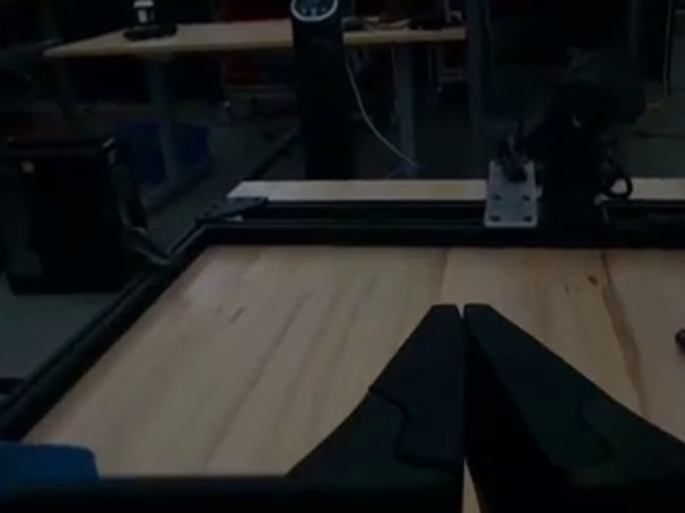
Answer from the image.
Taking depth into account, pixel (475, 50) and pixel (377, 252) are 2.14 m apart.
Pixel (213, 142) sits 3.85 m from the camera.
In the real scene, pixel (15, 152) and pixel (213, 142) are separated by 1.53 m, point to point.
Seen from the camera, of pixel (15, 152) and pixel (377, 252) the further one is pixel (15, 152).
Measured from the camera, pixel (501, 84) is 2.70 m away.
From the lens, pixel (475, 50) is about 2.54 m away.
Seen from the camera, pixel (148, 43) lies at a depth of 2.88 m.
Going straight from pixel (501, 84) to pixel (342, 301) covers 2.38 m.
